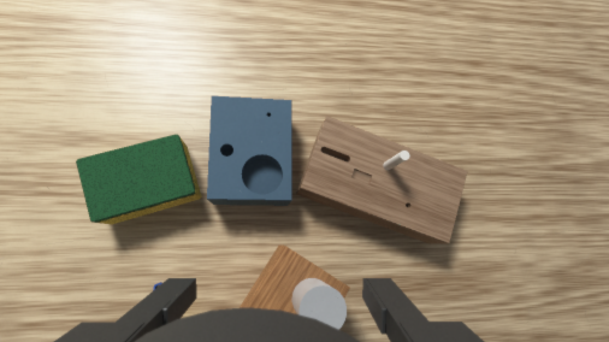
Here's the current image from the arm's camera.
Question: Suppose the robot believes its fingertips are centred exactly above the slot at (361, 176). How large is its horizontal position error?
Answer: 12.4 cm

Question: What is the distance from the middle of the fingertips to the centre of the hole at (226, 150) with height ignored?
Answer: 11.7 cm

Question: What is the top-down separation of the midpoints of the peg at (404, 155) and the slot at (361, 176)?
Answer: 2.9 cm

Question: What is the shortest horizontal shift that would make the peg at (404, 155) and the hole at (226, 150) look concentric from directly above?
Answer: 15.8 cm

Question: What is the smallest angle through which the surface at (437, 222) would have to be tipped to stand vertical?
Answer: 90 deg

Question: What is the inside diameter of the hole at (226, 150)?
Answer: 1.2 cm

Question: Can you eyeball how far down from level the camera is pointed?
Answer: 74 deg

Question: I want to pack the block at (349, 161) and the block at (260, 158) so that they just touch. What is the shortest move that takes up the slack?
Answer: 0.9 cm

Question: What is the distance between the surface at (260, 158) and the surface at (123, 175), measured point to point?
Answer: 12.5 cm

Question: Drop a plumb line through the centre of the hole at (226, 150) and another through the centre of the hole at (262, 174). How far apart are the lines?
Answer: 4.0 cm

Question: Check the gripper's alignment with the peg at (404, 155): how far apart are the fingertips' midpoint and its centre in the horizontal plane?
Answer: 15.2 cm

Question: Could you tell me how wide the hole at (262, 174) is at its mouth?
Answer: 3.8 cm

